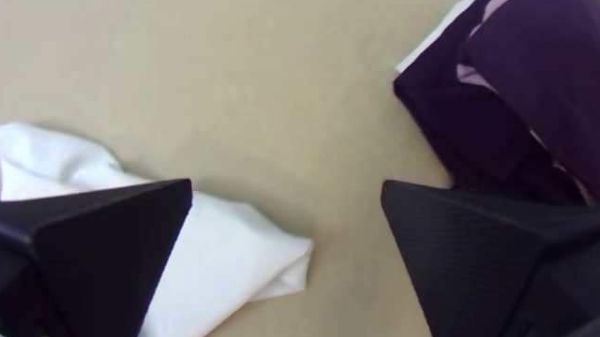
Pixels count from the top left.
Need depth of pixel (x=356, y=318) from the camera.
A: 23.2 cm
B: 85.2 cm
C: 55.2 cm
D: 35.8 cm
A
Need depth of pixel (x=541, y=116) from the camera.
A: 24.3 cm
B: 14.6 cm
B
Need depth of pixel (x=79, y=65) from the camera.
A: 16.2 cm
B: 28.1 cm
B
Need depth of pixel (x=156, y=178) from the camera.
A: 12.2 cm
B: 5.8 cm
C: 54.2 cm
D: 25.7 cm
D
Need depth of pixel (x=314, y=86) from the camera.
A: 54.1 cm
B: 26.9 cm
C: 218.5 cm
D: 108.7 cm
B
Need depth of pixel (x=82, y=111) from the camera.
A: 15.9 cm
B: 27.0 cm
B
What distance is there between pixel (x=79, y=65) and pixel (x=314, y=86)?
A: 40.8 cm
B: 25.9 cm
B
